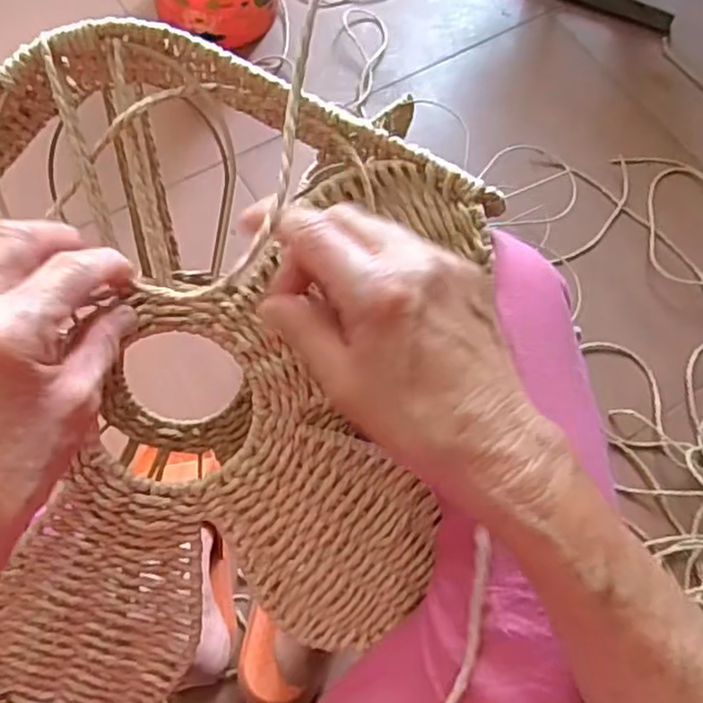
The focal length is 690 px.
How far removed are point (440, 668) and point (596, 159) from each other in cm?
81.1

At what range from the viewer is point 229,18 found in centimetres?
95.3

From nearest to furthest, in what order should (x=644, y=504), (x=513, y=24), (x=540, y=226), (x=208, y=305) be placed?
(x=208, y=305), (x=644, y=504), (x=540, y=226), (x=513, y=24)

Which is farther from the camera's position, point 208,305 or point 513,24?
point 513,24

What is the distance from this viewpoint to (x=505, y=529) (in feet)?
0.902

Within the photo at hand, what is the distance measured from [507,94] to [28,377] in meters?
0.928

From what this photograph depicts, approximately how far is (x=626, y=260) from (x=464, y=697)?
2.387 ft

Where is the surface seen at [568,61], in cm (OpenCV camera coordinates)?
(32.2, -43.7, 102.4)

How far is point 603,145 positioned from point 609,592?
0.840 meters

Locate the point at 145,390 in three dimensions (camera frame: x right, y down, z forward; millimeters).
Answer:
(-236, 42, 786)

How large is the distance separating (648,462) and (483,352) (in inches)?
25.68

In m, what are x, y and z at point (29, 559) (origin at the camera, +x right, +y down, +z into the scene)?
(-0.162, 0.102, 0.347)

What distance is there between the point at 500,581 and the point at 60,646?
0.224 m

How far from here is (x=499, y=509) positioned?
0.271m

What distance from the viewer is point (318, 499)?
373mm

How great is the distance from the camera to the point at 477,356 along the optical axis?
0.278m

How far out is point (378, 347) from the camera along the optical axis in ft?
0.874

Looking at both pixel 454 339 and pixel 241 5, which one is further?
pixel 241 5

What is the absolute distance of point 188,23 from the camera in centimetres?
94.5

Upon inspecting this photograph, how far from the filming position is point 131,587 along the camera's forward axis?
14.22 inches

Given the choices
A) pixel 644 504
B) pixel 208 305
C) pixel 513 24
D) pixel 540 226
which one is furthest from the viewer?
pixel 513 24

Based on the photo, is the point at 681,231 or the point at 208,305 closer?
the point at 208,305

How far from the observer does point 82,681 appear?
367 mm
